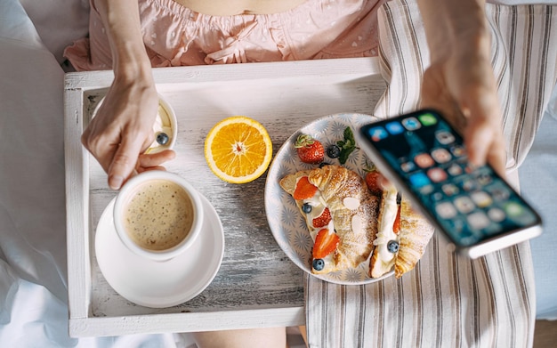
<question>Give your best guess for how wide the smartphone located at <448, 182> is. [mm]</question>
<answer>61mm or so.</answer>
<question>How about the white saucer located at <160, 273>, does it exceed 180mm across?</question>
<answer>No.</answer>
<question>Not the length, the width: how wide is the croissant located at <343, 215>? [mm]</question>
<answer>Around 79mm across.</answer>
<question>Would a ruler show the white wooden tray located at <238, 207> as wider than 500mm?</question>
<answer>No.</answer>
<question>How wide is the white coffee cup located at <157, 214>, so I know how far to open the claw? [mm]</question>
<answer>I'd estimate 88mm.</answer>
